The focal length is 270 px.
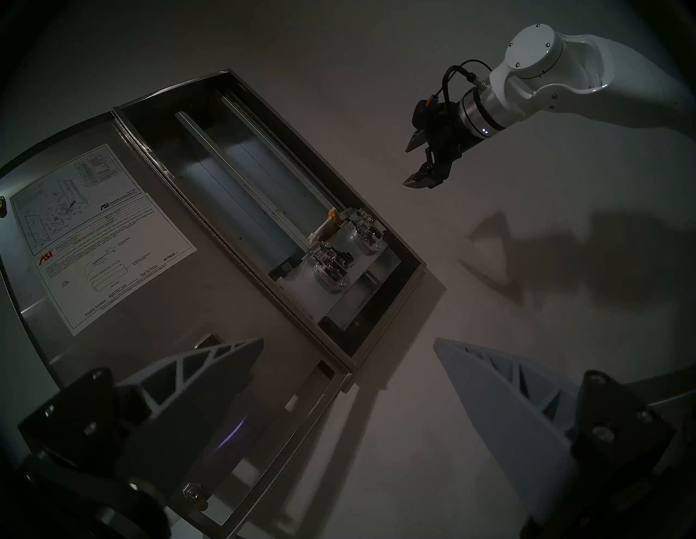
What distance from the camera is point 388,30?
0.57m

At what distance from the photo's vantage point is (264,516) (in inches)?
13.11

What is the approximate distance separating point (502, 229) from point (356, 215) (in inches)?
17.30

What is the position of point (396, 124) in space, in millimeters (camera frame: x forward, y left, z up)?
(703, -138, 405)

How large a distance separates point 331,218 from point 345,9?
59.6cm

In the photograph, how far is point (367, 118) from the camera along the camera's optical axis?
0.74 m

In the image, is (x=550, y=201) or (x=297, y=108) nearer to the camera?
(x=550, y=201)

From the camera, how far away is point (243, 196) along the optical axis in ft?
1.87

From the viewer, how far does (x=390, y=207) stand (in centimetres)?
68.0

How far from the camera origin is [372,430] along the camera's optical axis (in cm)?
45.2

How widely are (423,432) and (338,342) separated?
258 millimetres

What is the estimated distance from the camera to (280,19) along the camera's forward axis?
683mm

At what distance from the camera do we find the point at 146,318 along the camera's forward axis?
32.2 cm

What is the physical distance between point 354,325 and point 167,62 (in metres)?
0.83

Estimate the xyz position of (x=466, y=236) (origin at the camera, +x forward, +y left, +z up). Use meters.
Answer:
(0.776, -0.359, 0.101)

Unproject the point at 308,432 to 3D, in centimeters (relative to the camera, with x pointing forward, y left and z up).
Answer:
(38.0, 5.8, -24.4)

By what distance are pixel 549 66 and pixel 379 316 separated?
17.42 inches

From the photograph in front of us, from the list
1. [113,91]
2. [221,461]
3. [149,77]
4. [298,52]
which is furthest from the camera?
[298,52]

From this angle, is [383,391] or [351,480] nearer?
[351,480]

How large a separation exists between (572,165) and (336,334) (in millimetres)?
656

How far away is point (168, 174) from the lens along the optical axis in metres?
0.41

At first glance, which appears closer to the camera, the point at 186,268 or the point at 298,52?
the point at 186,268

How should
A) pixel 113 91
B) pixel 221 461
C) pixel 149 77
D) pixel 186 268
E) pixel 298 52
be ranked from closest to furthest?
1. pixel 221 461
2. pixel 186 268
3. pixel 113 91
4. pixel 149 77
5. pixel 298 52
